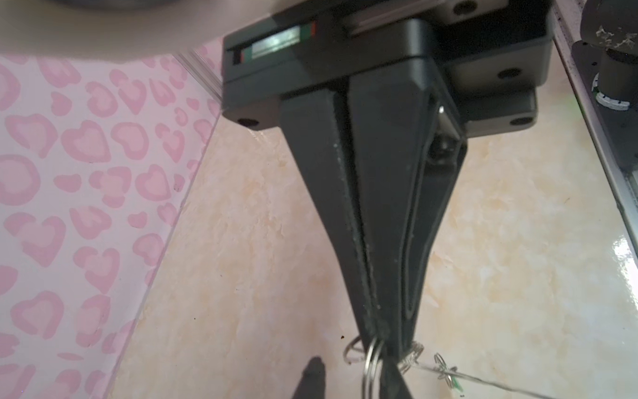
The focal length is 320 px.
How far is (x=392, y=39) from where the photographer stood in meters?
0.078

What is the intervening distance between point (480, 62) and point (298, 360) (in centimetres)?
38.8

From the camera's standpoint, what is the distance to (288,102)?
95 mm

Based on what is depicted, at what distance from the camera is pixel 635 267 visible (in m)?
0.268

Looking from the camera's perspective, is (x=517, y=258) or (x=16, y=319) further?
(x=16, y=319)

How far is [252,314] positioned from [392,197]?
43.1 centimetres

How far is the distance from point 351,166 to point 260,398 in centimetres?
39.5

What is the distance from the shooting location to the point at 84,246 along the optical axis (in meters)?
0.571

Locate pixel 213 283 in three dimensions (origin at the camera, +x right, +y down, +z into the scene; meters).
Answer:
(-0.168, 0.127, 0.538)

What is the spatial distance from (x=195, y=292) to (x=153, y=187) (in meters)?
0.256

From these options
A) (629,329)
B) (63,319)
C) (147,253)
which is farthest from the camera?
(147,253)

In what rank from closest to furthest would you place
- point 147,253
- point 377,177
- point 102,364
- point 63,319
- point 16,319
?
1. point 377,177
2. point 16,319
3. point 63,319
4. point 102,364
5. point 147,253

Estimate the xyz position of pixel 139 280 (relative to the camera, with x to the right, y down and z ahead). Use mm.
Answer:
(-334, 143, 638)

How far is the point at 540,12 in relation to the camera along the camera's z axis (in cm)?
7.3

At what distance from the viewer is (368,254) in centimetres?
9.1

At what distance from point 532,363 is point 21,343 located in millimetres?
651

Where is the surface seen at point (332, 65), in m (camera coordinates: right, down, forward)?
(0.004, -0.034, 0.086)

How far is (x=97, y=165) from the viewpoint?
60.6 centimetres

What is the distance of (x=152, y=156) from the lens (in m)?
0.696

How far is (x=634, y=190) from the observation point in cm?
29.8

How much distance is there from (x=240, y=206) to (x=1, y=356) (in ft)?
1.186

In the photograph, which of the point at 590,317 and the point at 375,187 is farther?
the point at 590,317

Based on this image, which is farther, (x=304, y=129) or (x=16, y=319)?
(x=16, y=319)
